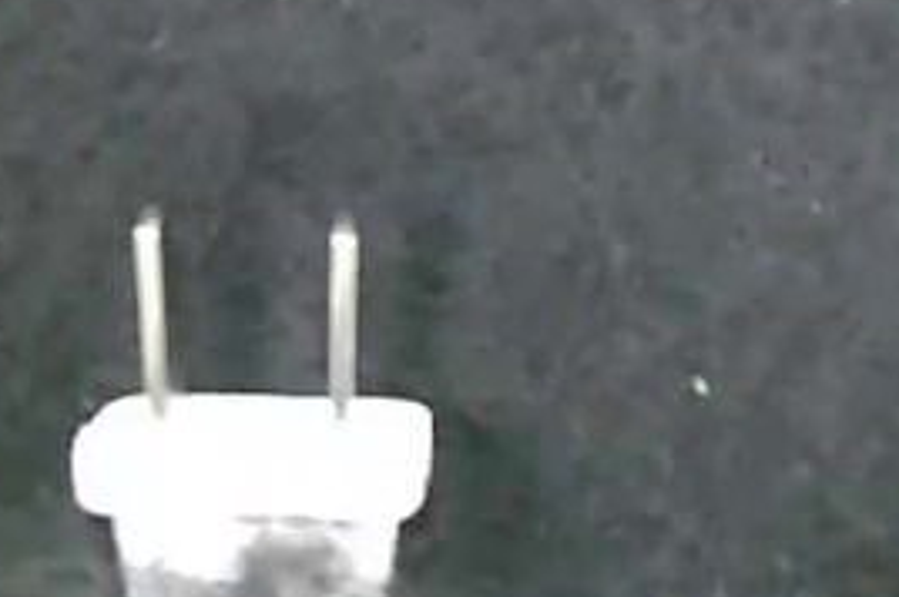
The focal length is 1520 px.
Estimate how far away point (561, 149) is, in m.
0.110
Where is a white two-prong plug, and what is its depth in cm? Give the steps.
Position in the image: (256, 504)
Edge pixels: (79, 502), (389, 589)
Size in the image = sqrt((389 - 79)^2 + (589 - 502)^2) = 322 px
Physical size: about 2.4 cm
Distance = focal length * physical size / size in the image = 1520 * 2.4 / 322 = 11.3 cm
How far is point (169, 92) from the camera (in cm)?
10.8
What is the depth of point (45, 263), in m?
0.111
